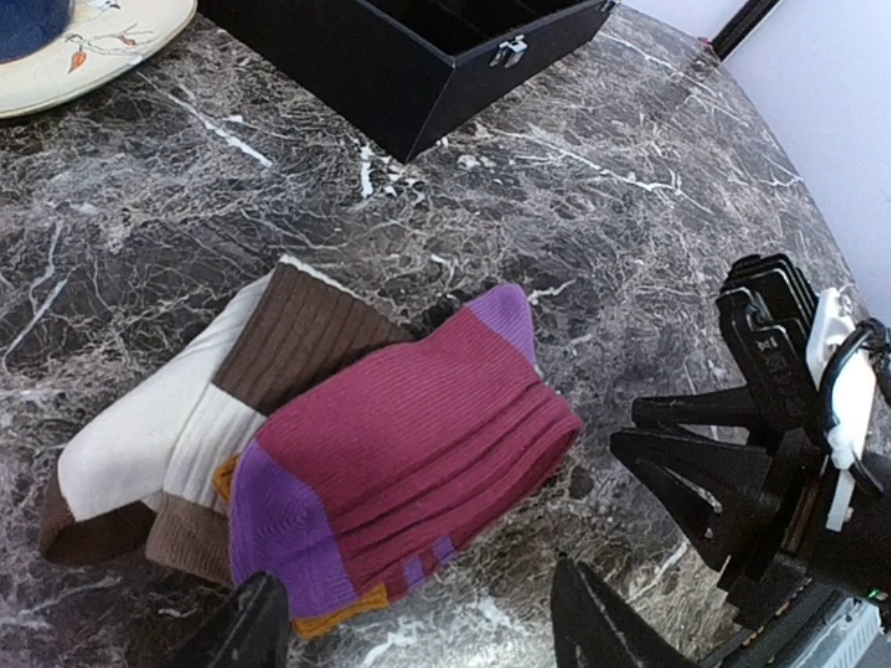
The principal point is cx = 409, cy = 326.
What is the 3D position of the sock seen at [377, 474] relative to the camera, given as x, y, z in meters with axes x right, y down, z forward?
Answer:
(-0.011, 0.054, 0.179)
